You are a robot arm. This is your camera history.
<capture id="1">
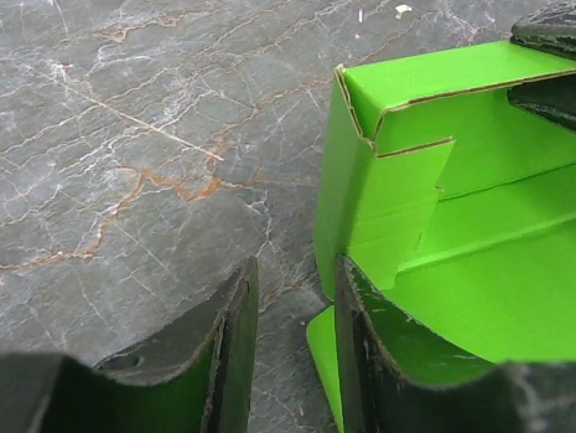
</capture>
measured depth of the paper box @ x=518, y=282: 0.18 meters
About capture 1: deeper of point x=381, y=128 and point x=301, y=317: point x=301, y=317
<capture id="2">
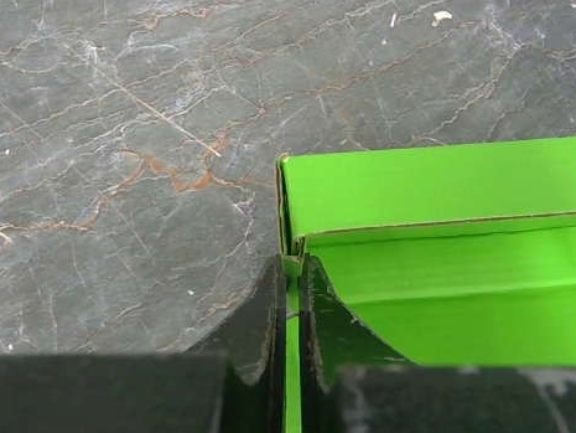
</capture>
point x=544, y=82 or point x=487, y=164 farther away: point x=544, y=82
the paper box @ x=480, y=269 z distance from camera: 0.18 meters
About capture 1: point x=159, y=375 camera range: 0.07 meters
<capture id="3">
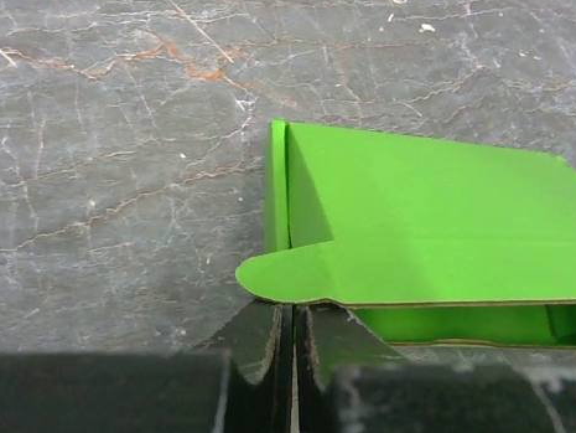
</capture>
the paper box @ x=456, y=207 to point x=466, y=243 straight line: 0.02 meters
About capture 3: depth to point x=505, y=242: 0.13 meters
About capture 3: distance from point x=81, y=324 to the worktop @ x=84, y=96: 0.09 meters
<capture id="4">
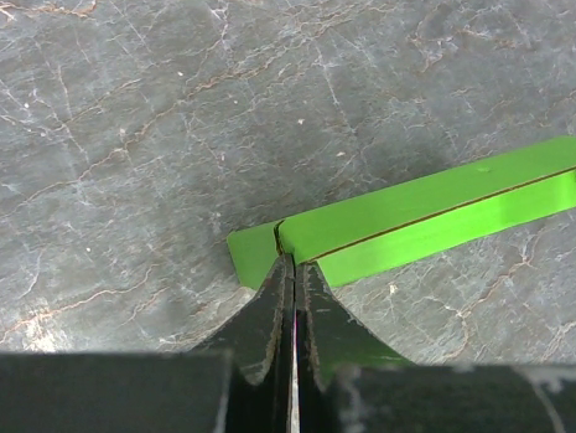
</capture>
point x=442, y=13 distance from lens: 0.28 meters
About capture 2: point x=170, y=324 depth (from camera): 0.18 meters
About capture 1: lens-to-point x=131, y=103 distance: 0.20 meters
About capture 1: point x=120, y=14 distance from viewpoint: 0.22 meters
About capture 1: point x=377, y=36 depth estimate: 0.23 meters
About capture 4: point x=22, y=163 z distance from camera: 0.21 meters
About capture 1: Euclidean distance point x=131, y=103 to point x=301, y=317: 0.11 meters
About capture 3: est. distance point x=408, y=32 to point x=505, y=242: 0.18 meters
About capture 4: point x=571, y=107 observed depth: 0.29 meters
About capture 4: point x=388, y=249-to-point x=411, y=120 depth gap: 0.09 meters
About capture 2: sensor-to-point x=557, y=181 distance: 0.12 meters
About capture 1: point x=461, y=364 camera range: 0.07 meters
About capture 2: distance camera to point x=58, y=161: 0.20 meters
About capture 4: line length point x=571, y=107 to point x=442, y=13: 0.10 meters
